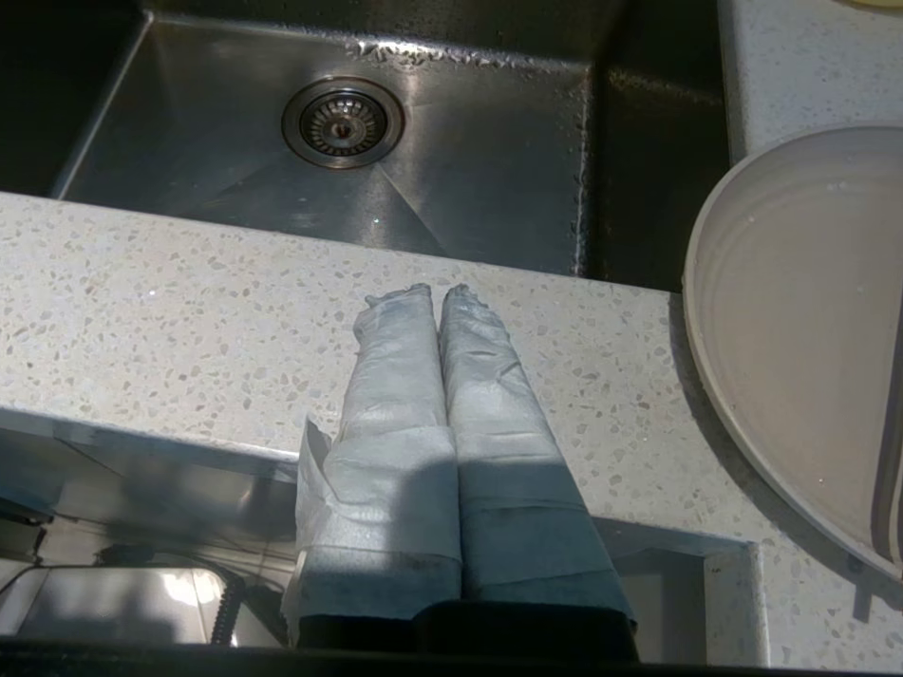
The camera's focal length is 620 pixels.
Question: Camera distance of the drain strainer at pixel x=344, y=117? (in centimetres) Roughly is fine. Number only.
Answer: 60

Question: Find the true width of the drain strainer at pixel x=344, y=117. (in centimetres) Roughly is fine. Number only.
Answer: 12

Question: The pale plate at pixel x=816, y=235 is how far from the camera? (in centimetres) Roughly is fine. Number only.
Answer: 26

